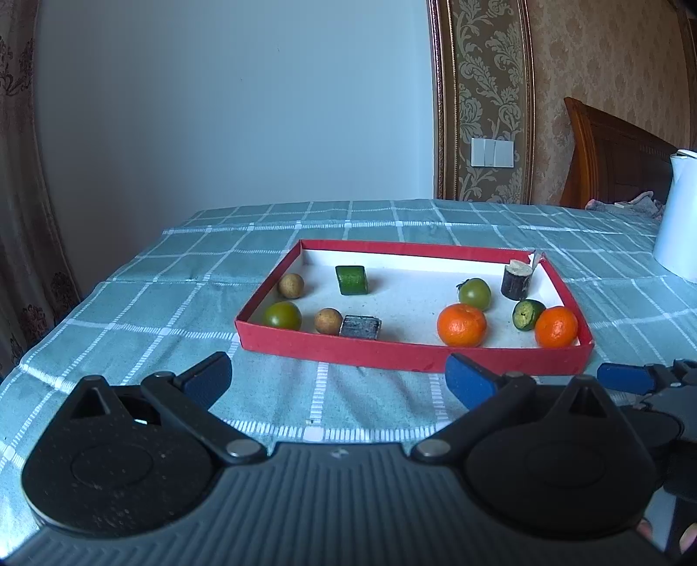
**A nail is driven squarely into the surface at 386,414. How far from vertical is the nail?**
roughly 0 deg

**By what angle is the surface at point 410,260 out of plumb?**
roughly 21 deg

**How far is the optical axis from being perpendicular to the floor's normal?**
roughly 29 deg

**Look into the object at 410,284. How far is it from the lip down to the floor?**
roughly 0.031 meters

